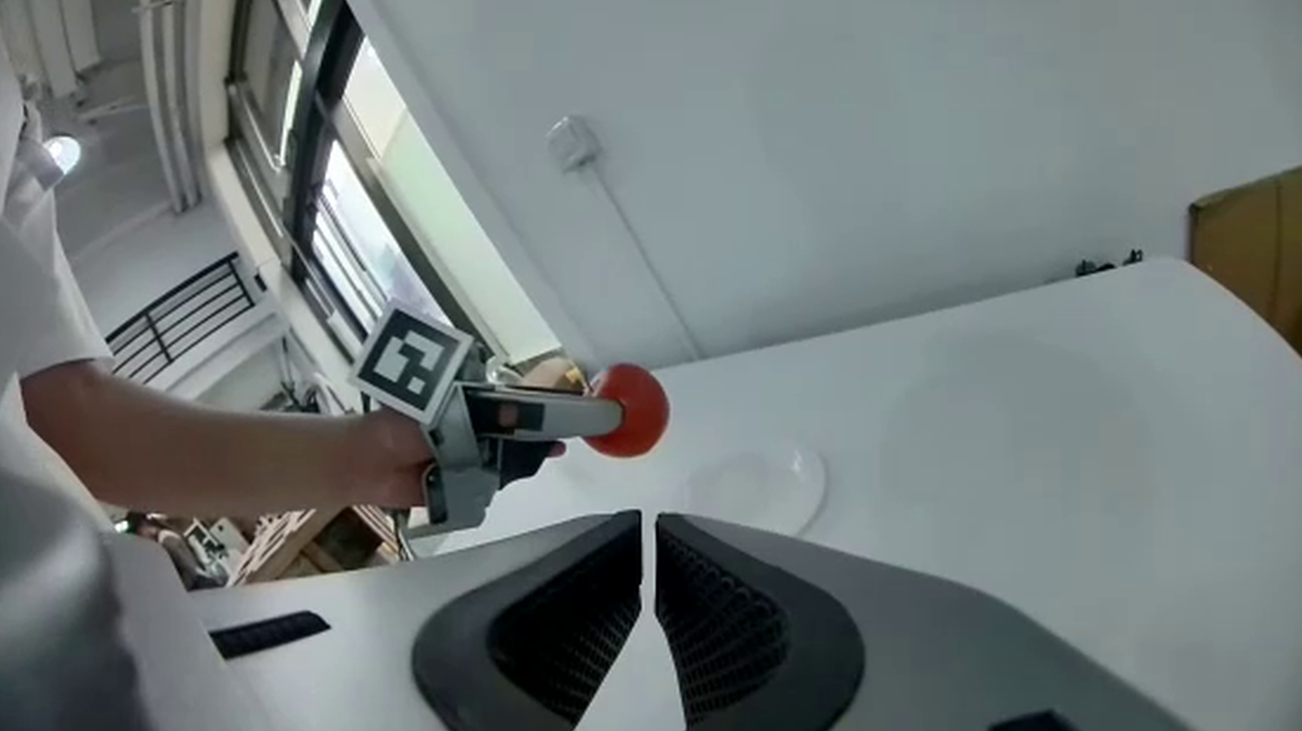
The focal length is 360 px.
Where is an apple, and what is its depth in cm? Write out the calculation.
Position in the image: (630, 409)
Edges: (623, 456), (636, 367)
Size in pixels = √((636 − 623)² + (456 − 367)²) = 90 px
True size ≈ 7.4 cm
Distance = focal length × true size / size in pixels = 360 × 7.4 / 90 = 29.6 cm
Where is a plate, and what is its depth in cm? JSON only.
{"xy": [755, 484], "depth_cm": 36.0}
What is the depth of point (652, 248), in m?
0.702
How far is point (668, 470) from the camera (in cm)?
46.3
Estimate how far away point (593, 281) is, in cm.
80.2
